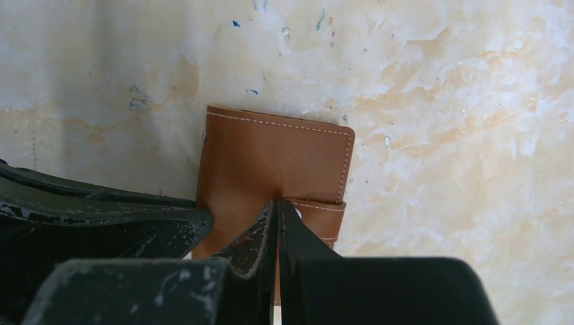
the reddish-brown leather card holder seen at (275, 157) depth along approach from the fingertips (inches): 0.9
